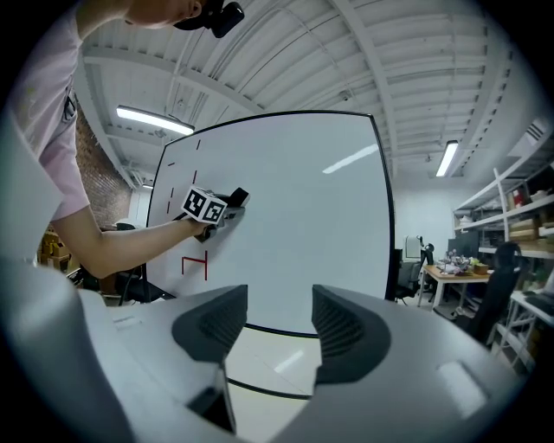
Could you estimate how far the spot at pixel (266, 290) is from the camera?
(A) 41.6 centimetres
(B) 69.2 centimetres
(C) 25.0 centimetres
(A)
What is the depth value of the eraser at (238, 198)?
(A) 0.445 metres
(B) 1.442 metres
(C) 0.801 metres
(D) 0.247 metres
(A)
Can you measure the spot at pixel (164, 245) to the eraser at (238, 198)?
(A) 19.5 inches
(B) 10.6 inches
(B)
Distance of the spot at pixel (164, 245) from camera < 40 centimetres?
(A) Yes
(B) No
(A)
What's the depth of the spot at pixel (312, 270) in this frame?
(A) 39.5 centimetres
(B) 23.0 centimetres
(A)
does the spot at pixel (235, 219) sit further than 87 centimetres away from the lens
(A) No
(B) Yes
(A)
